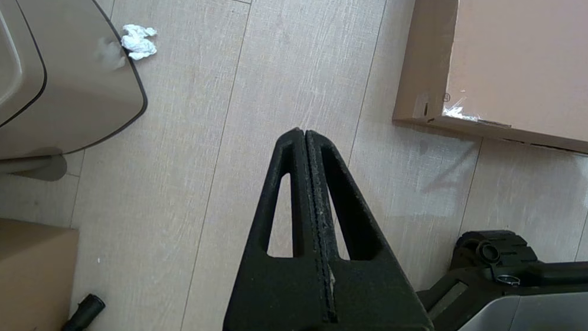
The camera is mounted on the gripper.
Looking at the spot at [574, 301] and the spot at [186, 192], the camera sits closer to the spot at [574, 301].
The z-distance from the camera to the spot at [268, 137] is fifty-nine centimetres.
The spot at [185, 159] has a depth from the camera of fifty-eight centimetres.
The depth gap between the spot at [491, 109] and the farther spot at [327, 7] is twelve centimetres.
Measured from the camera, the spot at [139, 239] is fifty-nine centimetres away.
From the spot at [186, 192] to the spot at [574, 301] it is forty-nine centimetres.
The direct distance between the spot at [139, 239] and the spot at [268, 137] works out to twenty-six centimetres.
The distance of the spot at [185, 159] from the spot at [491, 109] is about forty-two centimetres.
